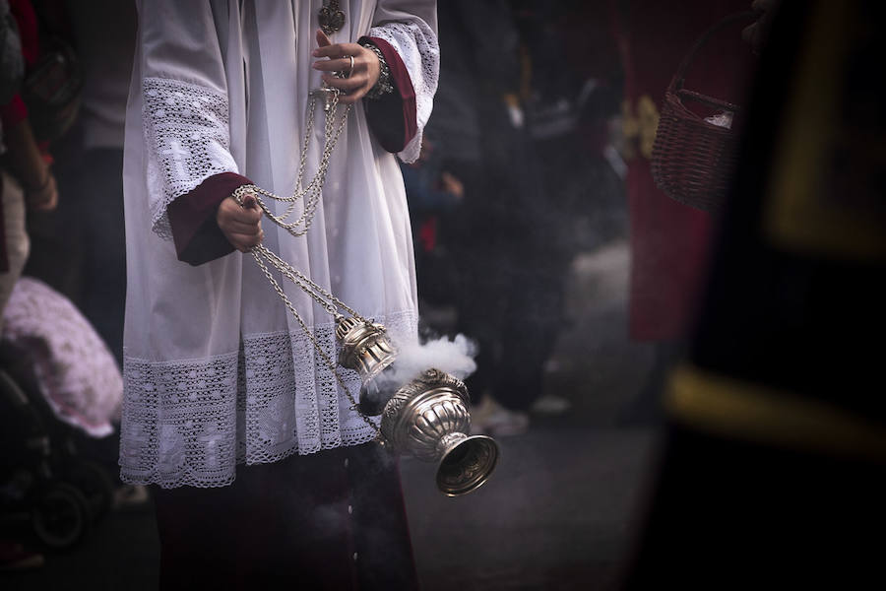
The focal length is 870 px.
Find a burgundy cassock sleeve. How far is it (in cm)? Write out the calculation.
Pixel: (393, 104)
Opposite edges: (387, 41), (396, 152)
Apparent size = sqrt((396 - 387)^2 + (152 - 41)^2) = 111 px
Real size: about 23.4 cm
Depth = focal length * real size / apparent size = 870 * 23.4 / 111 = 183.4 cm
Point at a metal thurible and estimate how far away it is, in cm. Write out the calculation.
Pixel: (420, 411)
Opposite edges: (340, 318), (483, 482)
Apparent size = sqrt((483 - 340)^2 + (482 - 318)^2) = 218 px
Real size: about 39.9 cm
Depth = focal length * real size / apparent size = 870 * 39.9 / 218 = 159.2 cm
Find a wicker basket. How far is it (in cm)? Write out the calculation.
Pixel: (694, 138)
Opposite edges: (690, 205), (710, 28)
Apparent size = sqrt((710 - 690)^2 + (205 - 28)^2) = 178 px
Real size: about 36.9 cm
Depth = focal length * real size / apparent size = 870 * 36.9 / 178 = 180.4 cm
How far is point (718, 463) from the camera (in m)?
0.967
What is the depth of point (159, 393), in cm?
170.8
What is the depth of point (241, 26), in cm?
172.1
